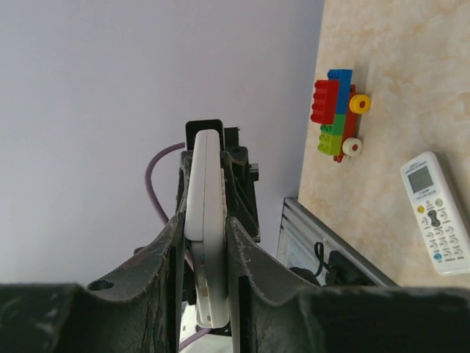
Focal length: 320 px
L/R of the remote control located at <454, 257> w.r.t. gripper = right
